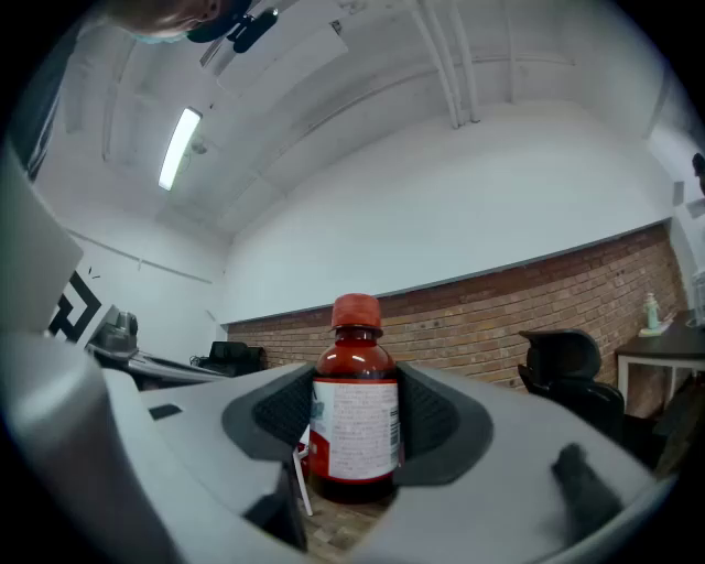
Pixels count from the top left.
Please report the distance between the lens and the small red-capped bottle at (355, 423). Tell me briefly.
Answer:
Close to 0.07 metres.
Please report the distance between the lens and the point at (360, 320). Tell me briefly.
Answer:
Close to 0.10 metres.
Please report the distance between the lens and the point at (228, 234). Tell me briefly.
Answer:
Close to 2.75 metres.
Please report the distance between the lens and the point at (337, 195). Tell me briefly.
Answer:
Close to 1.51 metres.
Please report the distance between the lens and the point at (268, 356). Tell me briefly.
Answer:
Close to 1.63 metres.
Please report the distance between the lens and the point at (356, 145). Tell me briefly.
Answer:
Close to 1.58 metres.
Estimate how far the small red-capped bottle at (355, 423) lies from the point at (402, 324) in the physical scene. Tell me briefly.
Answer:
Around 1.03 metres, point to point.
